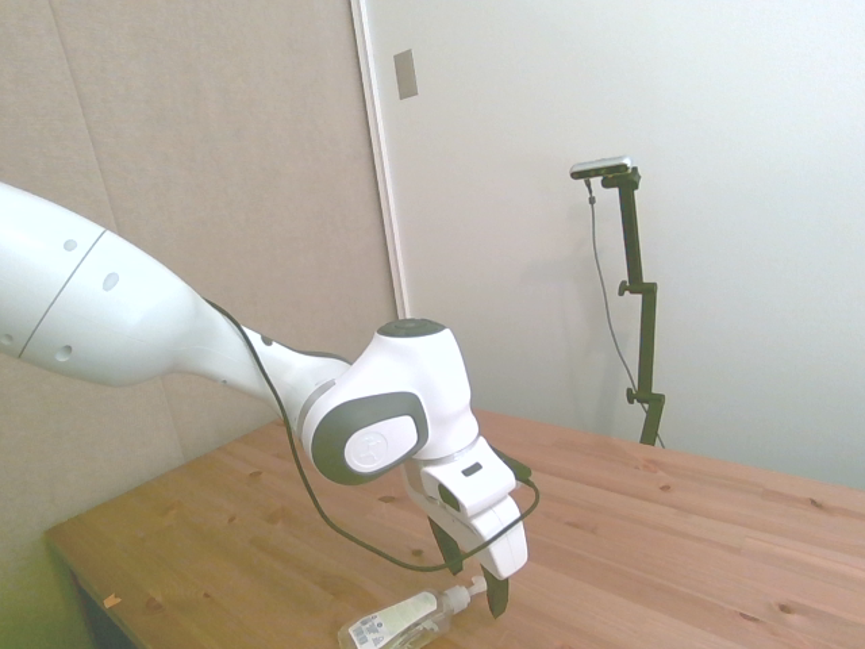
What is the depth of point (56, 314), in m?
0.34
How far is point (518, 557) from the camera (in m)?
0.51
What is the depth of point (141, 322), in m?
0.37
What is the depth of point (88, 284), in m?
0.35
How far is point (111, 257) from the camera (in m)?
0.37
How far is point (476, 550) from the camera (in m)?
0.54
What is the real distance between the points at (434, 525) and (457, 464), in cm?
16.3
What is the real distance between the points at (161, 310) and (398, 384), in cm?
20.6
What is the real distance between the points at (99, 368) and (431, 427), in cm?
28.0
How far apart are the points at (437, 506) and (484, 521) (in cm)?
10.7
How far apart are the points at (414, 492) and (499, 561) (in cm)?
17.1
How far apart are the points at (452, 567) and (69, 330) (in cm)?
50.3
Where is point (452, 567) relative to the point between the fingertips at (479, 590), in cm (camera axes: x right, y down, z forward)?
-3.1, -1.6, 2.6
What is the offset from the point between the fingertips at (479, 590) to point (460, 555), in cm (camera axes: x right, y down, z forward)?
-2.1, -2.9, 2.9
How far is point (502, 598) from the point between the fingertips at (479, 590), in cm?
5.9
